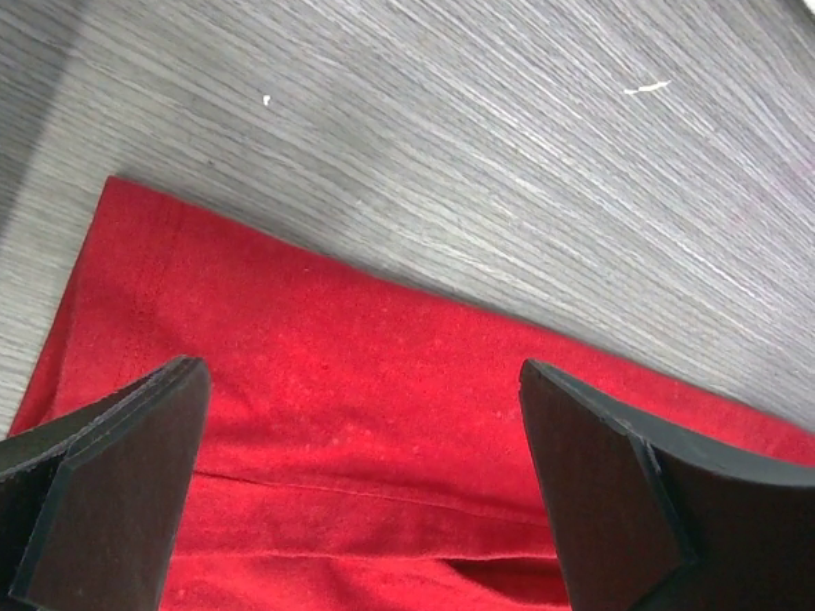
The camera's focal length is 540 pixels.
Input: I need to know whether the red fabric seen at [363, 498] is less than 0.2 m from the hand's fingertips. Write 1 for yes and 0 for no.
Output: 1
